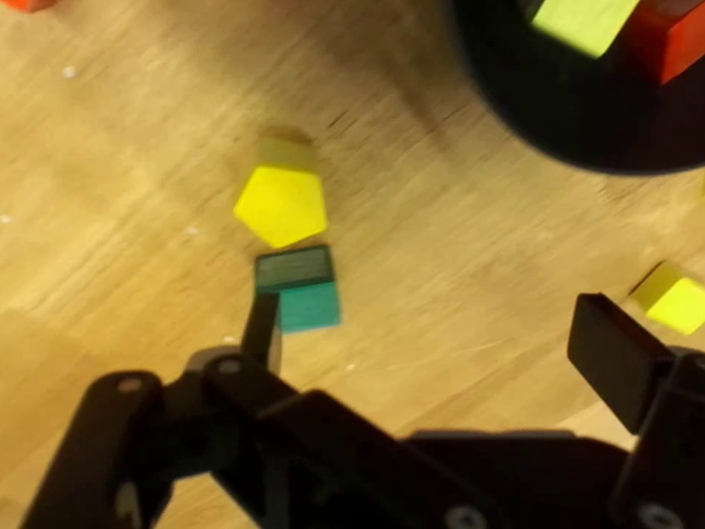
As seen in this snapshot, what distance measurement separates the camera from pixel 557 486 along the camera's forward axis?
3.34 inches

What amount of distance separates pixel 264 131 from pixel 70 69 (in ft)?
0.280

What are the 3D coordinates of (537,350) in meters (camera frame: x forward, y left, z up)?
(0.342, -0.116, -0.054)

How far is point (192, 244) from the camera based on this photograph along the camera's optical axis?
0.276 meters

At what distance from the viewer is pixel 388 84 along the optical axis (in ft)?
0.801

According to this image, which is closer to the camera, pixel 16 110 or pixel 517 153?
pixel 16 110

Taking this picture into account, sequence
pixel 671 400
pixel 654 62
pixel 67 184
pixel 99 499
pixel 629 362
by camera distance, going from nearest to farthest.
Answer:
1. pixel 99 499
2. pixel 671 400
3. pixel 629 362
4. pixel 654 62
5. pixel 67 184

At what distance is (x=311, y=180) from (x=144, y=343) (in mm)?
156

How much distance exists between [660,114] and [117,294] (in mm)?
273

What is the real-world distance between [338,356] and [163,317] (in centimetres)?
10.5

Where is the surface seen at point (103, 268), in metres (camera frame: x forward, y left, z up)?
(0.278, 0.130, -0.002)

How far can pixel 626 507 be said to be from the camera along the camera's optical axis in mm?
71

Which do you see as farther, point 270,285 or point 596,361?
point 270,285

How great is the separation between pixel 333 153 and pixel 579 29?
113 mm

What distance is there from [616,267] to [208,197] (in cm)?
23.0

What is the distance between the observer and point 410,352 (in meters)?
0.332

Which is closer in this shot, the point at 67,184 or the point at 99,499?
the point at 99,499

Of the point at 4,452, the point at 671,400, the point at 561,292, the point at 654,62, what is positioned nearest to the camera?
the point at 671,400

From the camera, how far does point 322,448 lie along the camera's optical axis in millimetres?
83

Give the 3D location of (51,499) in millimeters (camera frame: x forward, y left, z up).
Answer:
(77, 44, -34)

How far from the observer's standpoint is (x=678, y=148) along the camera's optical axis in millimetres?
214

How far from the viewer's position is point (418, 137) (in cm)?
25.9

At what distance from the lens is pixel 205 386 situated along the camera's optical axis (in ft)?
0.355
